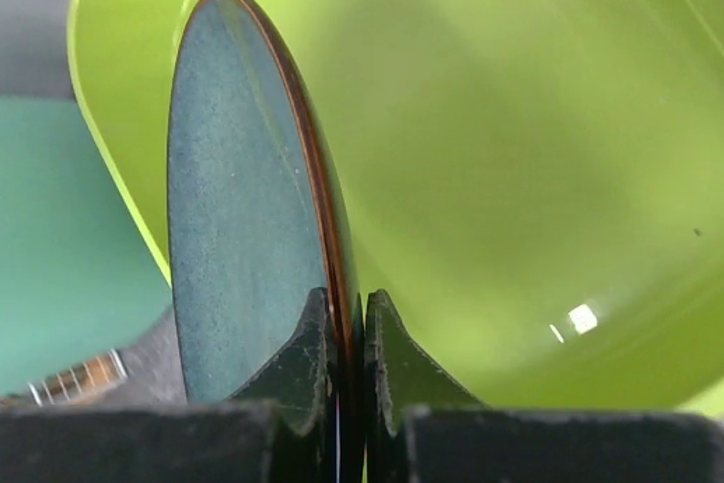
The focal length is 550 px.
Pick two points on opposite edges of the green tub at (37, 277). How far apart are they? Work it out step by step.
Real size ≈ 20.2 cm
Edges: (42, 101), (42, 378)
Size in pixels = 378 - 101 = 277 px
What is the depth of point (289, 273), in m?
0.208
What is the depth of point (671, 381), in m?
0.182
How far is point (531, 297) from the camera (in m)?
0.268
